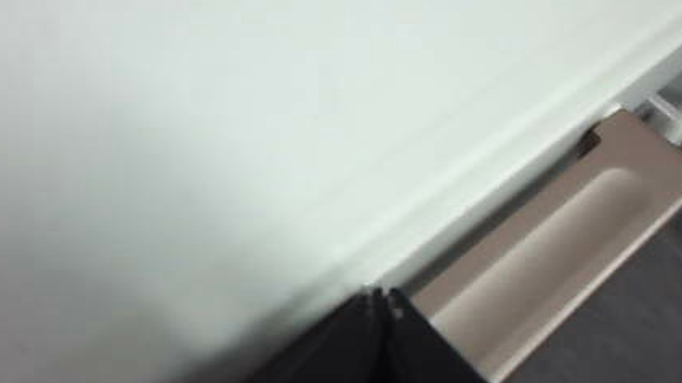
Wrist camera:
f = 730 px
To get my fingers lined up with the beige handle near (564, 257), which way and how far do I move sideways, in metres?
0.037 m right to line up with the beige handle near (564, 257).
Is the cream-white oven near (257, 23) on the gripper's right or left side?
It's left for the cream-white oven near (257, 23).
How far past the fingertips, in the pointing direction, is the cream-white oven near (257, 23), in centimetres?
6.4 cm forward.
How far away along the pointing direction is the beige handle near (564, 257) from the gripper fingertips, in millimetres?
31 mm.
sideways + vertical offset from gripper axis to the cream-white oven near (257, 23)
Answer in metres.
In gripper coordinates, pointing the fingers straight at the cream-white oven near (257, 23) calls for a shift of 0.030 m left and 0.043 m up.
